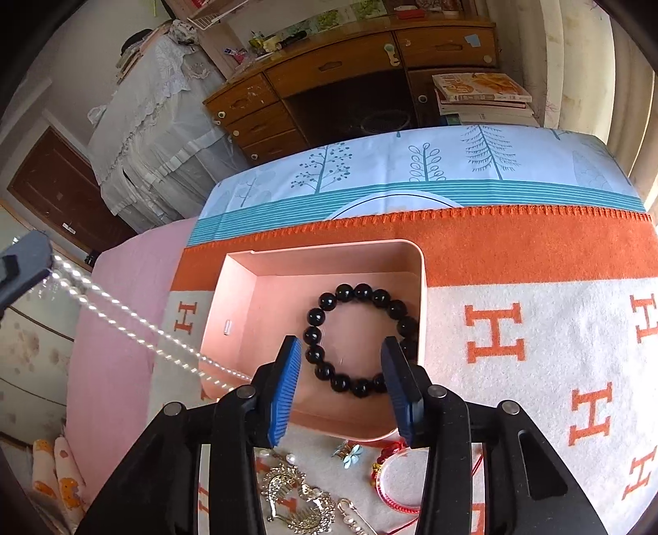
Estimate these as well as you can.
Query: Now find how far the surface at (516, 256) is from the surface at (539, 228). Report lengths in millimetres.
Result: 42
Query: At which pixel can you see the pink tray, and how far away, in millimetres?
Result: (329, 247), 186 millimetres
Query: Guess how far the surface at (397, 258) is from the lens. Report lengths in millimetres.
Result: 186
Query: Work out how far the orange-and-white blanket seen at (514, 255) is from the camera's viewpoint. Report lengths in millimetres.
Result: 173
